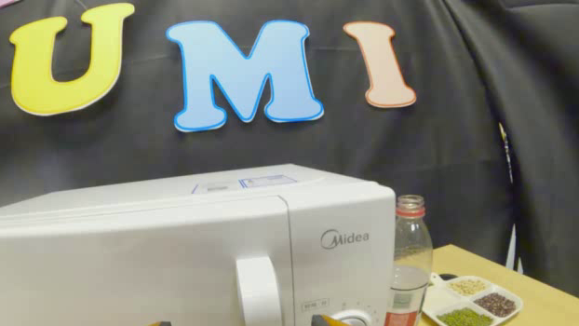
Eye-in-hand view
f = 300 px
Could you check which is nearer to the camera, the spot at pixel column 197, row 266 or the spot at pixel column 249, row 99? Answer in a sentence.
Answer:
It looks like the spot at pixel column 197, row 266 is nearer.
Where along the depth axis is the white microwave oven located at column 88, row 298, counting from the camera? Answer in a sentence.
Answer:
Its depth is about 0.157 m.
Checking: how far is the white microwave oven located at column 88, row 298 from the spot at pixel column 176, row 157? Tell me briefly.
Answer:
Just about 0.516 m.
